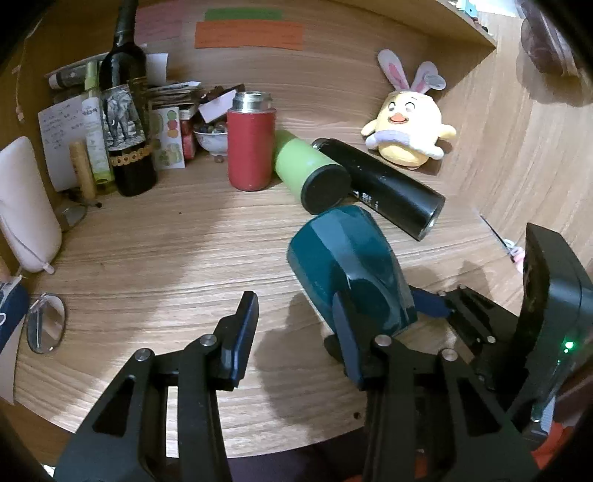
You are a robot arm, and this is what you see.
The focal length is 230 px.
Between the spot at column 470, row 312 and the spot at column 165, row 152, how much farther out is the latter in millimeters?
181 millimeters.

what depth is the spot at column 341, row 151 at
Report lengths in millimeters.
296 millimeters.

Which is closer: the spot at column 471, row 211, the spot at column 118, row 194?
The spot at column 118, row 194.

